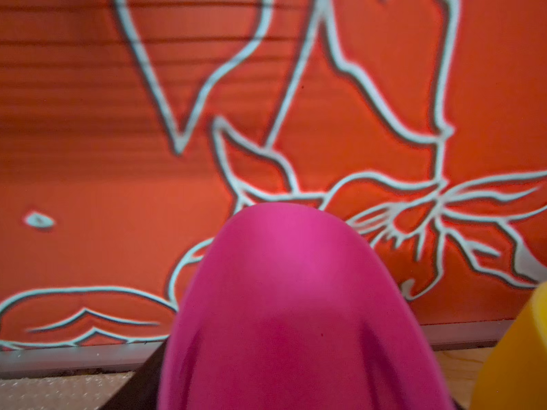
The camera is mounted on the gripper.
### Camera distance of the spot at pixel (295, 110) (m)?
0.151 m

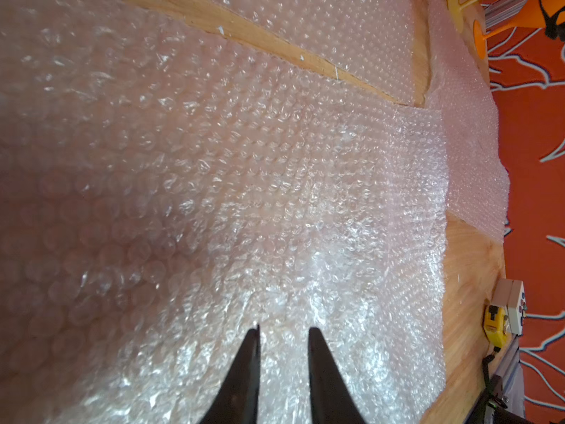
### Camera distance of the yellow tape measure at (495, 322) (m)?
0.399 m

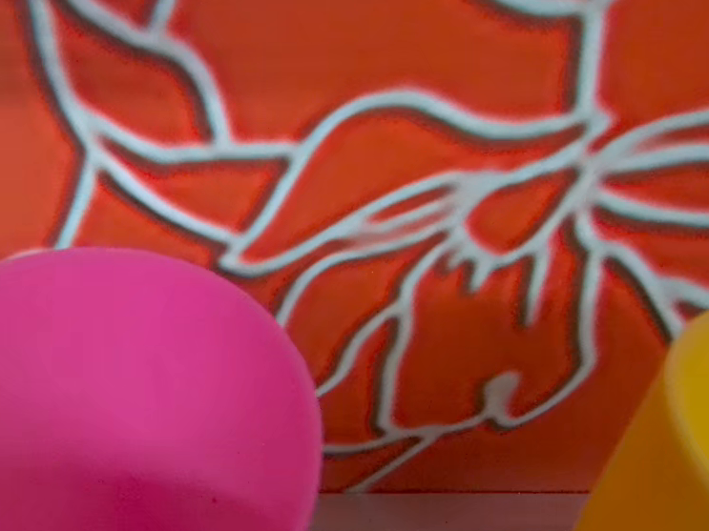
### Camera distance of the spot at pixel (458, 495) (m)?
0.313 m

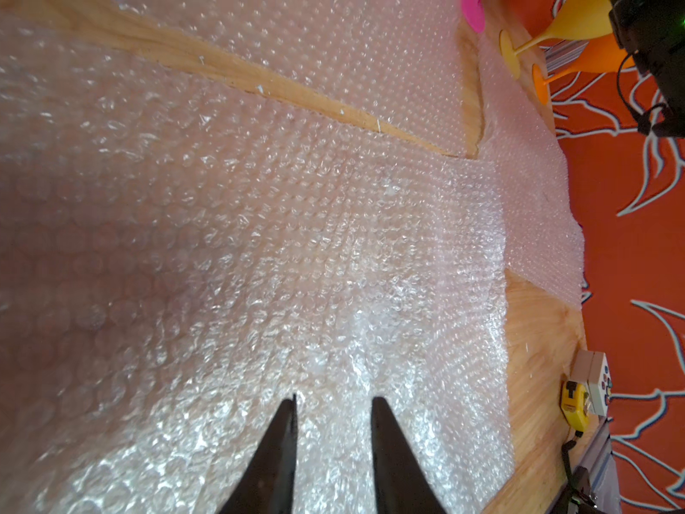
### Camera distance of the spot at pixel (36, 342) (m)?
0.101 m

